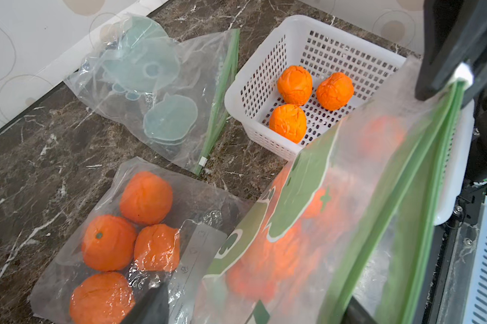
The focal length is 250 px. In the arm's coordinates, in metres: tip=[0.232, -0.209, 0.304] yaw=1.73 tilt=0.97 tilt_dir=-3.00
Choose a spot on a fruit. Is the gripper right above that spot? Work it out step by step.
Fruit: pixel (110, 234)
Spot straight below the gripper: (243, 303)
Error right in the image ≈ -0.177 m
Error up in the image ≈ 0.077 m
Image right, in the arm's axes = (cos(yaw), sin(yaw)) = (cos(1.73), sin(1.73)) = (-0.159, 0.987)
Image up, in the arm's axes = (-sin(yaw), cos(yaw)) = (-0.987, -0.159)
Move = error right × image right + error up × image up = -0.177 × (-0.159, 0.987) + 0.077 × (-0.987, -0.159) = (-0.048, -0.187) m
Goal = tip + move = (0.232, -0.209) + (-0.048, -0.187) = (0.184, -0.396) m
Length of the move = √((-0.048)² + (-0.187)²) = 0.193 m
Lined up (within 0.02 m)? 0.193 ≥ 0.02, so no
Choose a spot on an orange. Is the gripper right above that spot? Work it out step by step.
Orange: pixel (102, 301)
Spot straight below the gripper: (243, 303)
Error right in the image ≈ -0.170 m
Error up in the image ≈ 0.002 m
Image right, in the arm's axes = (cos(yaw), sin(yaw)) = (cos(1.73), sin(1.73)) = (-0.159, 0.987)
Image up, in the arm's axes = (-sin(yaw), cos(yaw)) = (-0.987, -0.159)
Move = error right × image right + error up × image up = -0.170 × (-0.159, 0.987) + 0.002 × (-0.987, -0.159) = (0.025, -0.168) m
Goal = tip + move = (0.232, -0.209) + (0.025, -0.168) = (0.257, -0.377) m
Length of the move = √(0.025² + (-0.168)²) = 0.170 m
Lined up (within 0.02 m)? 0.170 ≥ 0.02, so no
